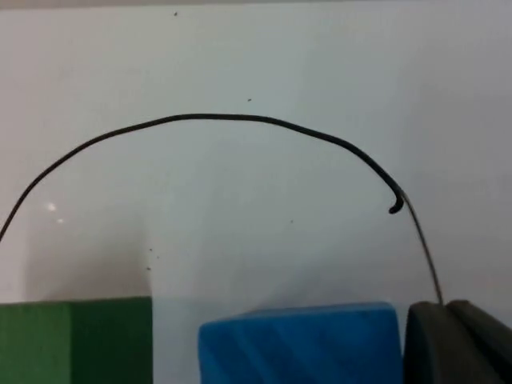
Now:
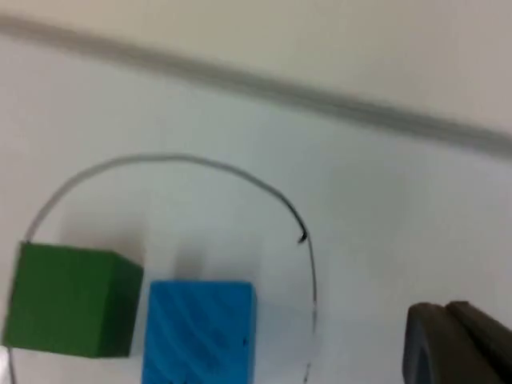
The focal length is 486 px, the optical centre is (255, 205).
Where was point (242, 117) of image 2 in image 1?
[259, 29]
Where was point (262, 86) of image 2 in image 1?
out of view
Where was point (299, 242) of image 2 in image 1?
[393, 212]
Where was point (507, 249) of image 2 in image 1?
out of view
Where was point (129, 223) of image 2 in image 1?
[122, 233]
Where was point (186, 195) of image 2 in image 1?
[198, 173]
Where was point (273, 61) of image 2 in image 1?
out of view
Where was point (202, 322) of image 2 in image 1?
out of view
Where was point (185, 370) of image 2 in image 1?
out of view
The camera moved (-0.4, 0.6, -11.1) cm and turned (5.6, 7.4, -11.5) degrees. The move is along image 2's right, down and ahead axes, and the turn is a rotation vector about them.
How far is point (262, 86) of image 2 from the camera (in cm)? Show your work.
In image 1: out of view, so can't triangulate
Depth by eye: about 31.2 cm
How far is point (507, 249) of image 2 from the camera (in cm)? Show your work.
In image 1: out of view, so can't triangulate
Depth by eye: about 27.7 cm
